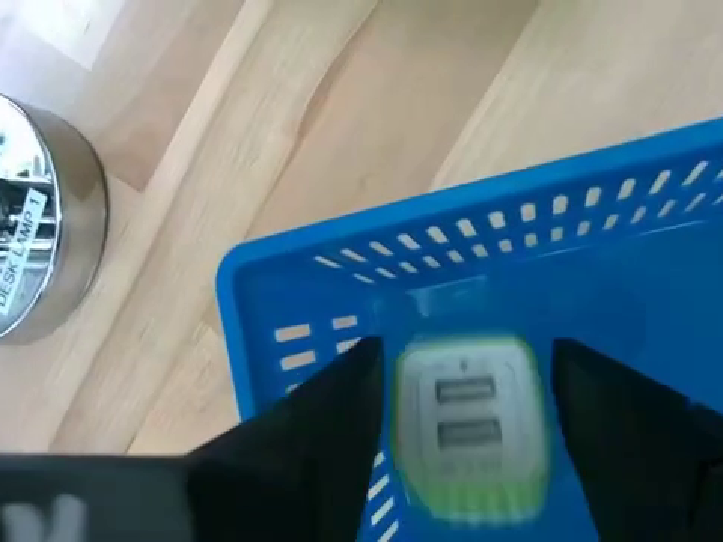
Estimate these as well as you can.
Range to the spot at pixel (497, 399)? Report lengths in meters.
0.08 m.
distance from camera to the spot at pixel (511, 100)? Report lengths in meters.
0.14 m.
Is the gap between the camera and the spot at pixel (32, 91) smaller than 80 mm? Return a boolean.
False
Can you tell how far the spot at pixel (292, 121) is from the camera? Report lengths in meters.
0.17 m.
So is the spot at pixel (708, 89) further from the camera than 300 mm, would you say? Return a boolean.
False
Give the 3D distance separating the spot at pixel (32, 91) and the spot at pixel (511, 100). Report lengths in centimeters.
18 cm.
